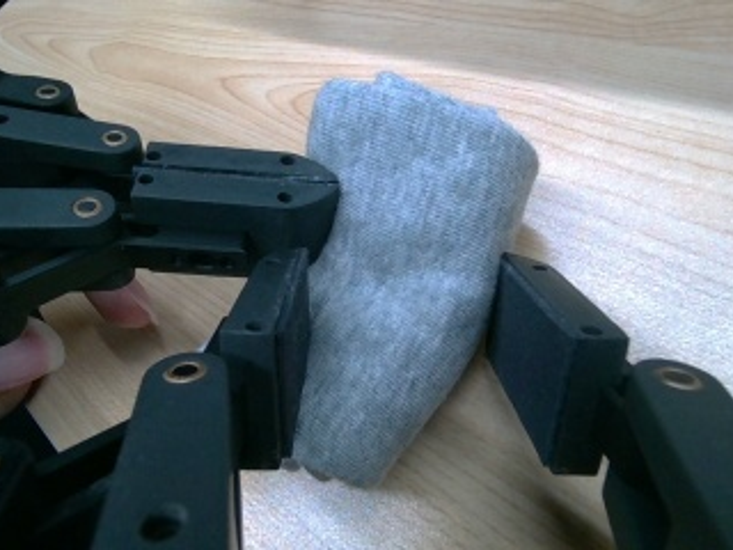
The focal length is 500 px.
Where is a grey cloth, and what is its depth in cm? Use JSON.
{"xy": [431, 163], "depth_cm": 8.4}
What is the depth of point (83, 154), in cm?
10.3
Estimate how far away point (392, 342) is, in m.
0.089
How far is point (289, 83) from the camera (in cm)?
19.0
